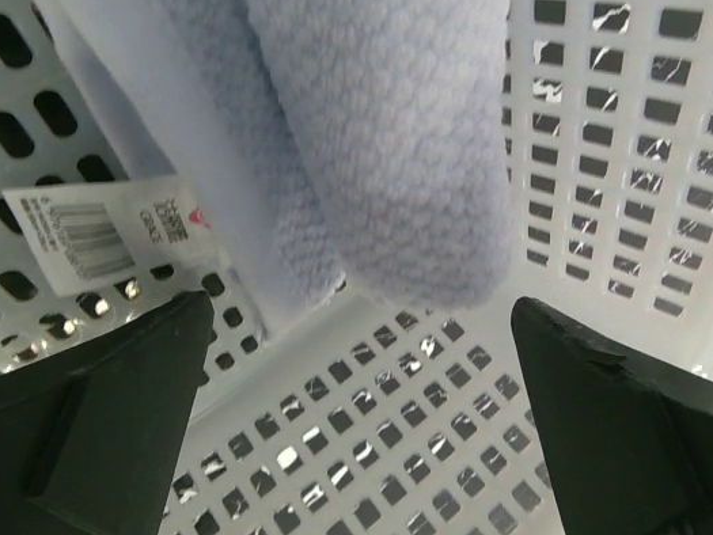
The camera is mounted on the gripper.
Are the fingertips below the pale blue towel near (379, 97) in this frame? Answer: yes
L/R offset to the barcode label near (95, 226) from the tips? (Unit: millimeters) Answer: left by 60 millimeters
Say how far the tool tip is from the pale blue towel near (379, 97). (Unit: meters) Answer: 0.075 meters
